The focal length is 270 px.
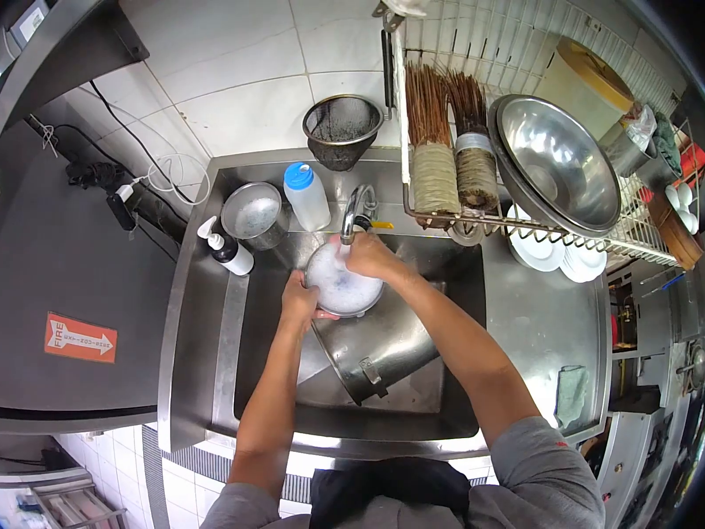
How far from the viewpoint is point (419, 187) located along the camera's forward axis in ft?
0.879

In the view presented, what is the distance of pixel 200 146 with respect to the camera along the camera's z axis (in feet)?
1.801

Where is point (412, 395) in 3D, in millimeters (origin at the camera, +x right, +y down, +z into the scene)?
(222, 468, 880)

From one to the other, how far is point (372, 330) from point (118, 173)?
78.1 cm

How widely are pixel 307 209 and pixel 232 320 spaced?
13.29 inches

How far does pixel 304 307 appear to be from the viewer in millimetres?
442

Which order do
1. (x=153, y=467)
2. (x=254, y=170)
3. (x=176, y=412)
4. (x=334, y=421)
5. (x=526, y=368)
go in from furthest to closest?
1. (x=153, y=467)
2. (x=334, y=421)
3. (x=254, y=170)
4. (x=526, y=368)
5. (x=176, y=412)

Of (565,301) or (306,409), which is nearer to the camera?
(565,301)

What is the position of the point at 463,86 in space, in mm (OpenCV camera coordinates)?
(156, -243, 290)

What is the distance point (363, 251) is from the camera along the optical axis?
0.443 m

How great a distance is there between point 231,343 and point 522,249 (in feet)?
2.498

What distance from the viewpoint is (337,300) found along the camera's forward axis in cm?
51.0

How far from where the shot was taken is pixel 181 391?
444 mm

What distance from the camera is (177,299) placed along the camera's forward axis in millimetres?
473

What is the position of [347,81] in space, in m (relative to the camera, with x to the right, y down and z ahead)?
(-0.003, -0.326, 0.401)

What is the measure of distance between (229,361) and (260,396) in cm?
29.2

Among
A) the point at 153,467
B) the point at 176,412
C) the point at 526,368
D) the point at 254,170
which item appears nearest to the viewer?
the point at 176,412

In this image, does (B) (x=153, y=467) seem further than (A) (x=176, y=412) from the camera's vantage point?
Yes

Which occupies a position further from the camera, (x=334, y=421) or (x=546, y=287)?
(x=334, y=421)

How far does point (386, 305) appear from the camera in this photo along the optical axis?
67.9 centimetres

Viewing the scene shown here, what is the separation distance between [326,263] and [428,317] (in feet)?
0.814

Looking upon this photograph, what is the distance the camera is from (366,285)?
0.522 metres

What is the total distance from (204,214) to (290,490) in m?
1.424
